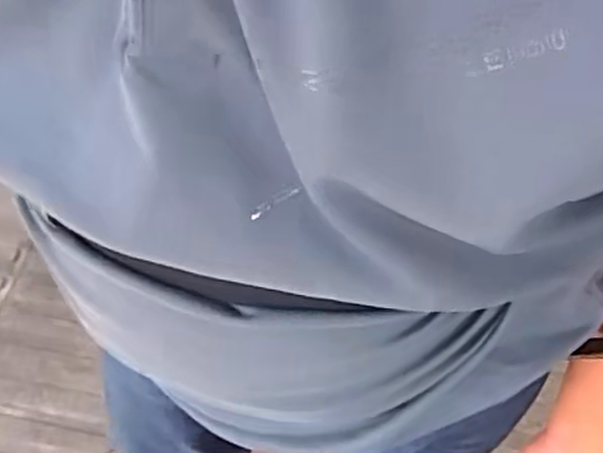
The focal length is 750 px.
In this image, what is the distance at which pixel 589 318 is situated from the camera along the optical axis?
1.256 feet

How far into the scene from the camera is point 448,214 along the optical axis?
21.0 cm

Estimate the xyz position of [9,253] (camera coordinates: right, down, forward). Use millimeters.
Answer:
(-524, 48, 1452)

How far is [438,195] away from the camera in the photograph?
0.204 meters

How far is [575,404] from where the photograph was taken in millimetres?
490

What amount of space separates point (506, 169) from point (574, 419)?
0.359 m

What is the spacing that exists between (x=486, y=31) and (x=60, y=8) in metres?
0.118

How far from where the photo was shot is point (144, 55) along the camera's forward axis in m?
0.208

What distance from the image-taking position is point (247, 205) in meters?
0.236

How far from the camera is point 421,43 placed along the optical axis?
0.590 feet

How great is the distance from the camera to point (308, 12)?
6.98 inches

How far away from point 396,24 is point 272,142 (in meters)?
0.063

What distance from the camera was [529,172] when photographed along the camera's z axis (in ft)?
0.642

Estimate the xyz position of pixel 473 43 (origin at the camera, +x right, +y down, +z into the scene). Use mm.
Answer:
(42, -45, 177)

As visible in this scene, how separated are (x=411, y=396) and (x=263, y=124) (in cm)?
18.4

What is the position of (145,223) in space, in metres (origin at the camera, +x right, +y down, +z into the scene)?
(-0.046, -0.001, 0.236)
